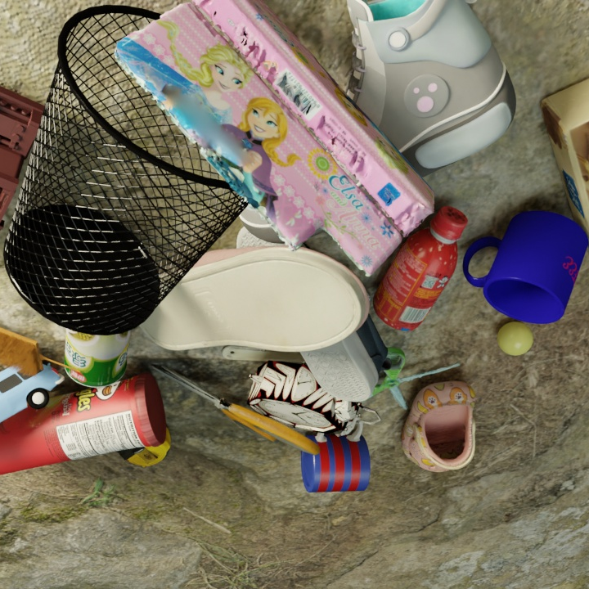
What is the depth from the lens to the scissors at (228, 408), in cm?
89.5
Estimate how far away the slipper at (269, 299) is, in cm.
72.9
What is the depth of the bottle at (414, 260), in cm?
77.2
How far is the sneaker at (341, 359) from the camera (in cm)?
78.0
